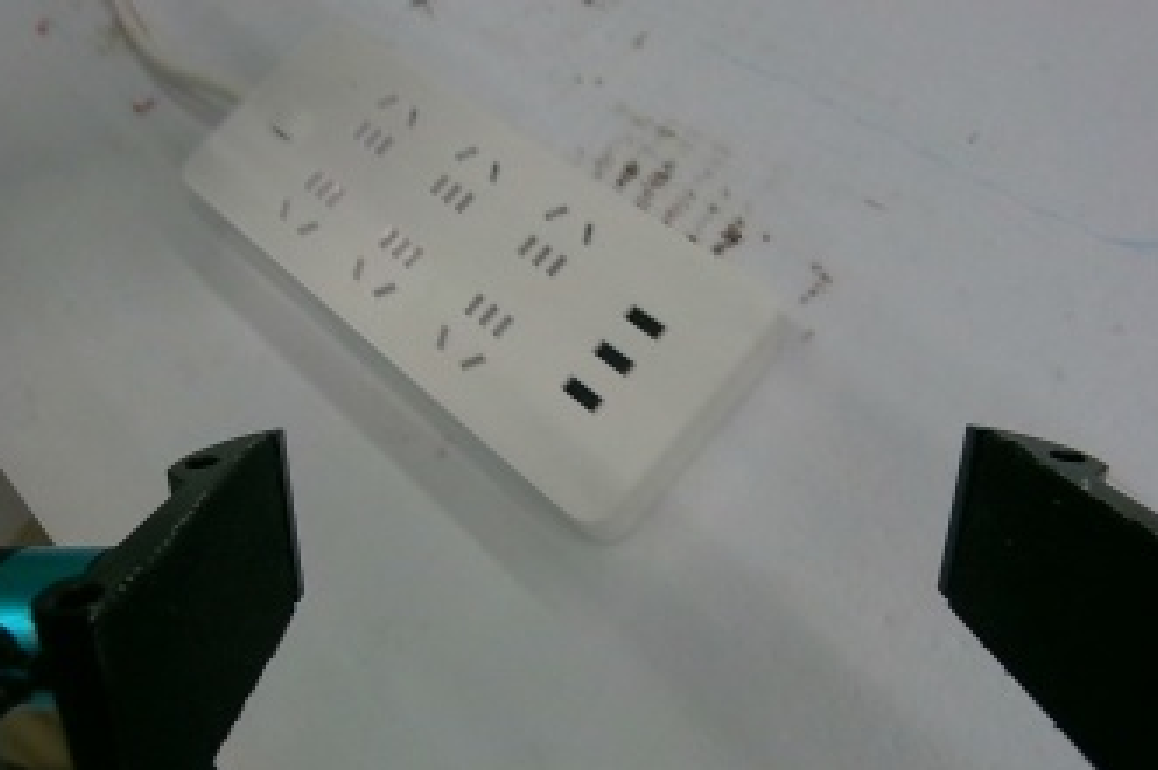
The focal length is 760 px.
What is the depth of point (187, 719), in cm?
7.2
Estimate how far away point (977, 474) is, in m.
0.094
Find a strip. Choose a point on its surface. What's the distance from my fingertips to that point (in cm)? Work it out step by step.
Where the fingertips would meet: at (598, 463), depth ≈ 11.2 cm
Strip: at (498, 264), depth ≈ 23.9 cm
Forward = object depth − fingertip depth = 23.9 − 11.2 = 12.7 cm
Right of the fingertips ≈ -2.1 cm
Down from the fingertips ≈ -5.5 cm
Straight-line distance = √(forward² + right² + down²) = √(12.7² + (-2.1)² + (-5.5)²) = 14.0 cm
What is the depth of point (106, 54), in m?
0.365
